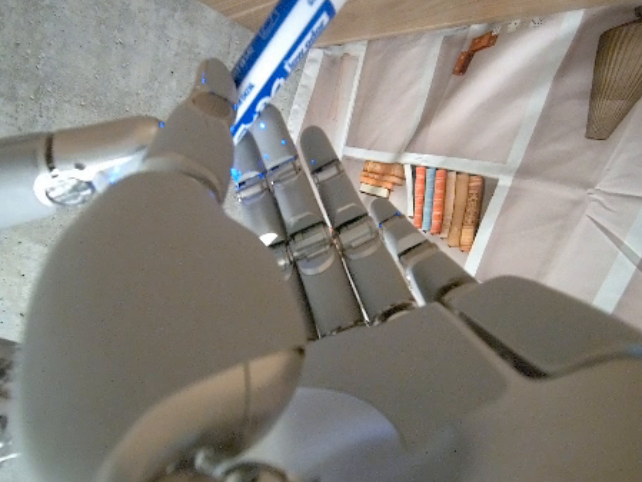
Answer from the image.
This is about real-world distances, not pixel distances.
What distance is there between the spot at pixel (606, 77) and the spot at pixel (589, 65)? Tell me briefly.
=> About 2.7 centimetres, straight-line.
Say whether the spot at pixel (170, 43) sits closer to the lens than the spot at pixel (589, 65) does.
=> No
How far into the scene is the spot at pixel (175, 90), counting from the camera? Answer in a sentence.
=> The camera is 73.2 centimetres from the spot at pixel (175, 90).
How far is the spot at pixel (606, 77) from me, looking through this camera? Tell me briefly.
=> Estimated at 39.3 centimetres.
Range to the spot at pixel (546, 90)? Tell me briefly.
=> Roughly 44.0 centimetres from the viewpoint.
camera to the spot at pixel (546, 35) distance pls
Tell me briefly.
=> About 44.3 centimetres from the camera.
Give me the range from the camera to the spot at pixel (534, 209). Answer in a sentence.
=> The spot at pixel (534, 209) sits about 43.9 centimetres away.
